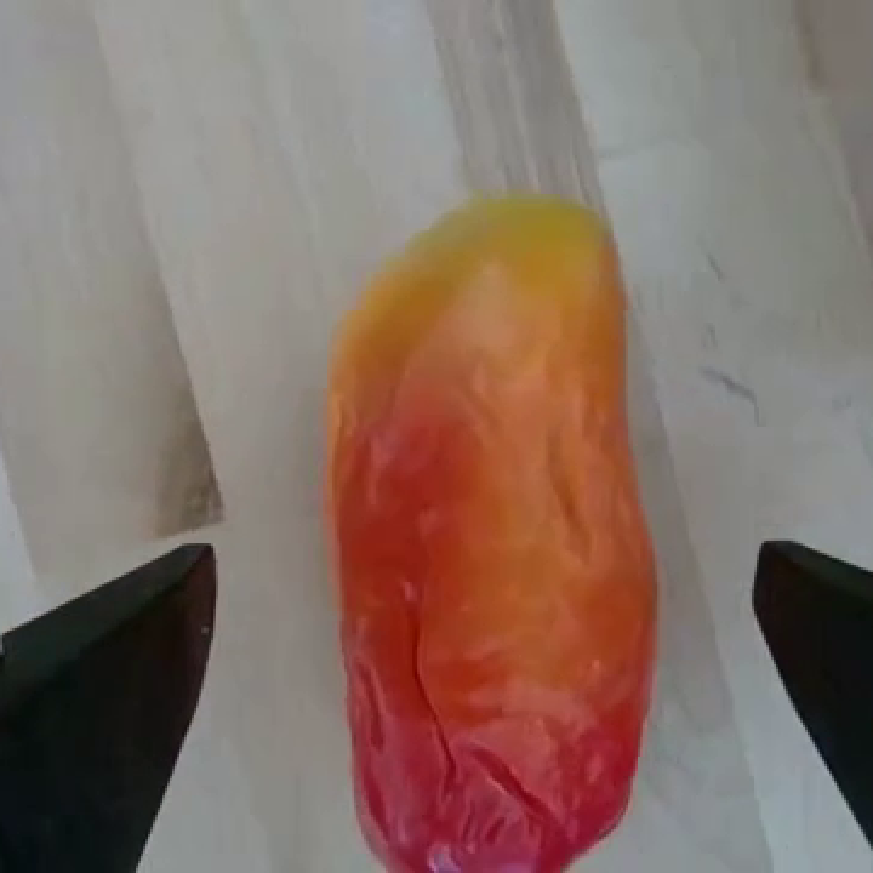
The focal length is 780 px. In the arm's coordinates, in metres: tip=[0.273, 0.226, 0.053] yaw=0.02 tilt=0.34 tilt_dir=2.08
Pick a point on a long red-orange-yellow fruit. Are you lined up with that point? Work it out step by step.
Long red-orange-yellow fruit: at (493, 554)
Where the gripper would land: (486, 567)
Gap right in the image ≈ 0.001 m
Gap up in the image ≈ 0.002 m
Image right, in the arm's axes = (cos(yaw), sin(yaw)) = (cos(0.02), sin(0.02)) = (1.000, 0.020)
Image up, in the arm's axes = (-sin(yaw), cos(yaw)) = (-0.020, 1.000)
Move = gap right · image right + gap up · image up = 0.001 · (1.000, 0.020) + 0.002 · (-0.020, 1.000) = (0.001, 0.002) m
New position = tip + move = (0.273, 0.226) + (0.001, 0.002) = (0.274, 0.228) m
Distance to move = √(0.001² + 0.002²) = 0.002 m
Lined up (within 0.02 m)? 0.002 < 0.02, so yes
